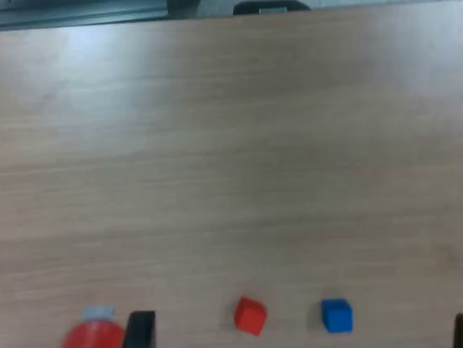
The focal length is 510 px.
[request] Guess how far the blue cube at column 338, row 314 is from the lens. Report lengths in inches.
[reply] Estimated at 20.8 inches.
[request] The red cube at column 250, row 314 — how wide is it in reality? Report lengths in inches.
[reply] Just about 1.2 inches.
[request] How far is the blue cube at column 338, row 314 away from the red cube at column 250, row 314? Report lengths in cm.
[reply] ~9.1 centimeters
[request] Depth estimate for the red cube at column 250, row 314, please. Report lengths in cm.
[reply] Estimated at 52.4 centimeters.
